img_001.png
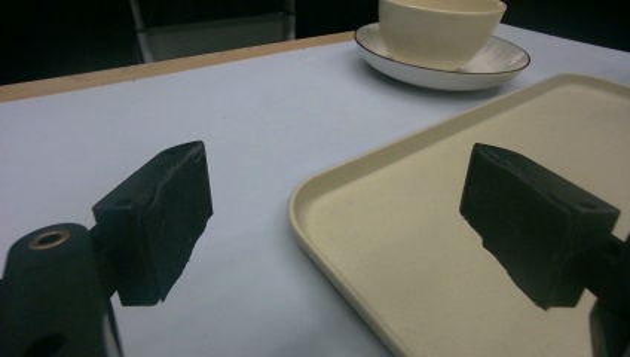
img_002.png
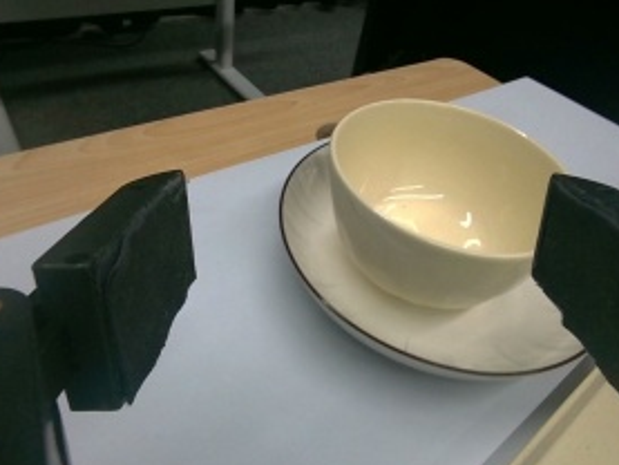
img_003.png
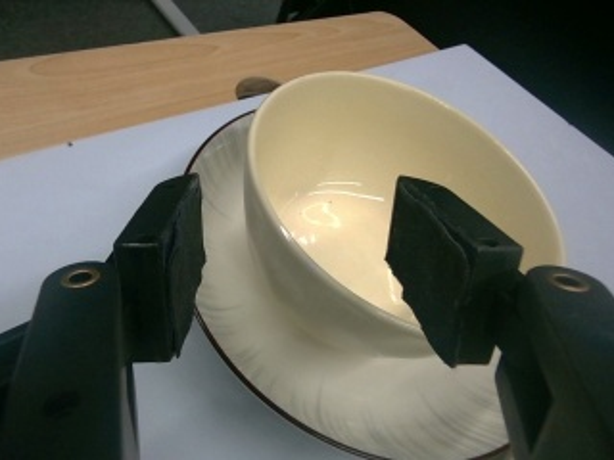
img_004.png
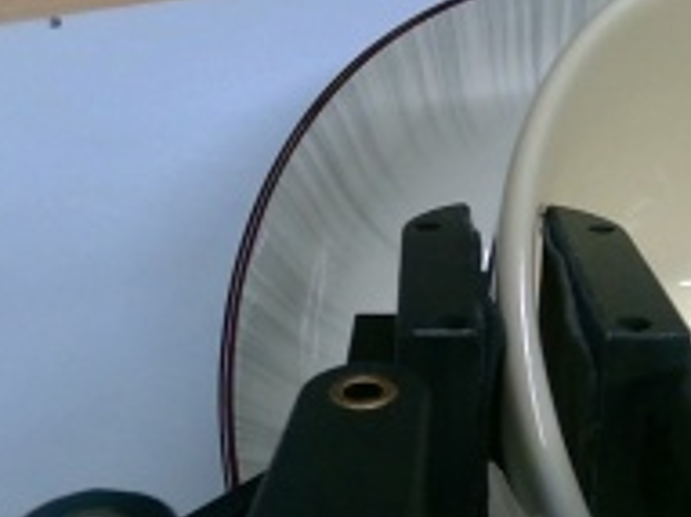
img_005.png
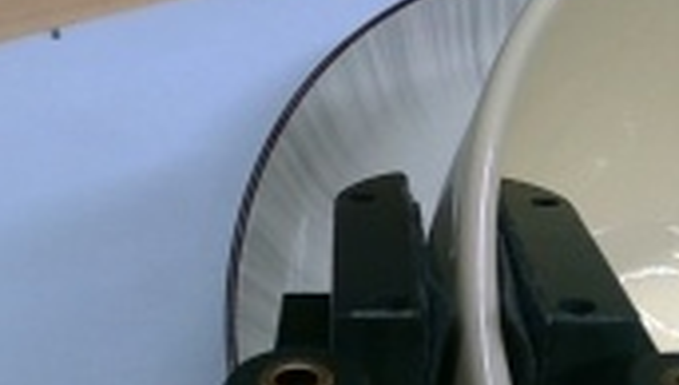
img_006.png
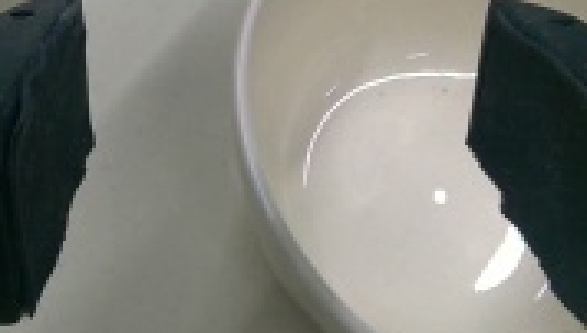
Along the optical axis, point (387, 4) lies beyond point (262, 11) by 4.9 centimeters.
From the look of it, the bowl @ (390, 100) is 22.1 centimeters from the camera.
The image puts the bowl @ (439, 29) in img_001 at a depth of 28.3 centimeters.
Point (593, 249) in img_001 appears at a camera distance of 6.6 centimeters.
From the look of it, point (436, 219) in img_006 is 20.7 centimeters from the camera.
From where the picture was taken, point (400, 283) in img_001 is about 14.7 centimeters away.
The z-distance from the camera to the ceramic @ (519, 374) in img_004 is 8.2 centimeters.
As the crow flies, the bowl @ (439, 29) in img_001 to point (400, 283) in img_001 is 23.6 centimeters.
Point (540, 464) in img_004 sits 7.7 centimeters from the camera.
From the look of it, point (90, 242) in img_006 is 18.7 centimeters from the camera.
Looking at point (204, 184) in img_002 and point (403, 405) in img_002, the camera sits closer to point (403, 405) in img_002.
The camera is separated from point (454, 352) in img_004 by 7.8 centimeters.
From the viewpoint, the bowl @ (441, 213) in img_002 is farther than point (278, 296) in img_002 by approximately 4.0 centimeters.
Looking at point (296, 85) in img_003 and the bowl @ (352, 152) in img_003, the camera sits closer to point (296, 85) in img_003.
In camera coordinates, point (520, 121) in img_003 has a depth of 37.8 centimeters.
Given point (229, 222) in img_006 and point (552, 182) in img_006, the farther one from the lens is point (229, 222) in img_006.
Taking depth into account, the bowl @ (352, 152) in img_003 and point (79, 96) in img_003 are 17.5 centimeters apart.
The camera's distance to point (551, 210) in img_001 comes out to 6.9 centimeters.
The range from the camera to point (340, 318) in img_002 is 20.7 centimeters.
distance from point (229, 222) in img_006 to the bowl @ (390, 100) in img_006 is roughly 6.3 centimeters
